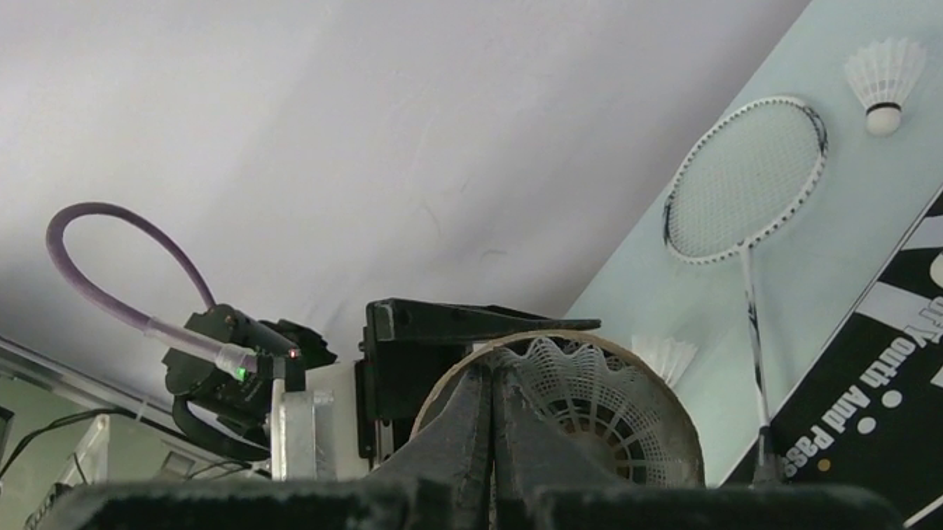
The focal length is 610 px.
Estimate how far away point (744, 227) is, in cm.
61.8
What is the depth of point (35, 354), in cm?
70.1
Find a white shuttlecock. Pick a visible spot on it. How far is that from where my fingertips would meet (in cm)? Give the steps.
Where the fingertips would meet: at (491, 379), depth ≈ 14.9 cm
White shuttlecock: at (883, 68), depth ≈ 52.8 cm
Forward = object depth - fingertip depth = 52.8 - 14.9 = 37.9 cm
Right of the fingertips ≈ 34.5 cm
Down from the fingertips ≈ -22.9 cm
Distance = sqrt(forward^2 + right^2 + down^2) = sqrt(37.9^2 + 34.5^2 + (-22.9)^2) = 56.1 cm
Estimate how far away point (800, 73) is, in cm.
68.2
